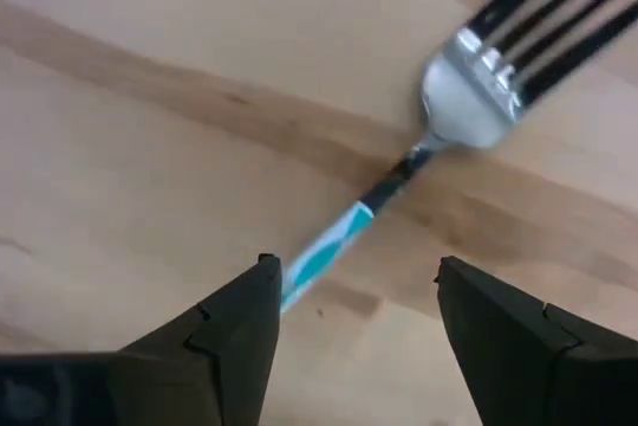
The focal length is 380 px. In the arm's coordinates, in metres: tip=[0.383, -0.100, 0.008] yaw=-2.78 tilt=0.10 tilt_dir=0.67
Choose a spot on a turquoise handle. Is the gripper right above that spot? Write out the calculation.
Turquoise handle: at (314, 262)
Going straight down, the gripper lands at: (369, 245)
Offset right in the picture ≈ -0.017 m
Offset up in the picture ≈ -0.003 m
Picture right, in the arm's axes = (cos(yaw), sin(yaw)) = (cos(-2.78), sin(-2.78)) = (-0.935, -0.354)
Picture up, in the arm's axes = (-sin(yaw), cos(yaw)) = (0.354, -0.935)
Move = offset right * picture right + offset up * picture up = -0.017 * (-0.935, -0.354) + (-0.003) * (0.354, -0.935) = (0.015, 0.009) m
Goal = tip + move = (0.383, -0.100) + (0.015, 0.009) = (0.398, -0.091) m
Length of the move = sqrt(0.015^2 + 0.009^2) = 0.017 m
Lined up (within 0.02 m)? 0.017 < 0.02, so yes
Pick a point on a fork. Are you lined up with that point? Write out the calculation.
Fork: at (488, 81)
Going straight down, the gripper lands at: (369, 245)
Offset right in the picture ≈ 0.031 m
Offset up in the picture ≈ 0.053 m
Picture right, in the arm's axes = (cos(yaw), sin(yaw)) = (cos(-2.78), sin(-2.78)) = (-0.935, -0.354)
Picture up, in the arm's axes = (-sin(yaw), cos(yaw)) = (0.354, -0.935)
Move = offset right * picture right + offset up * picture up = 0.031 * (-0.935, -0.354) + 0.053 * (0.354, -0.935) = (-0.010, -0.061) m
Goal = tip + move = (0.383, -0.100) + (-0.010, -0.061) = (0.373, -0.161) m
Length of the move = sqrt((-0.010)^2 + (-0.061)^2) = 0.062 m
Lined up (within 0.02 m)? 0.062 >= 0.02, so no
